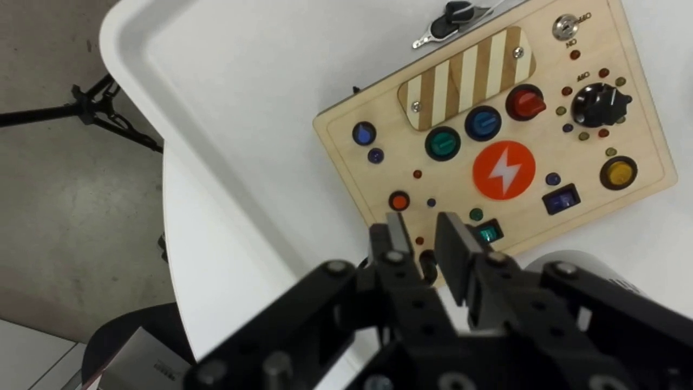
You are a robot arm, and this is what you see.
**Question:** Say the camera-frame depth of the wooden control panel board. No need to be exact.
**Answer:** approximately 24 cm

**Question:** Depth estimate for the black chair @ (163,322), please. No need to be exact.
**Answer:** approximately 67 cm

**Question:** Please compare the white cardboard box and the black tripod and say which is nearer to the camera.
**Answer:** the white cardboard box

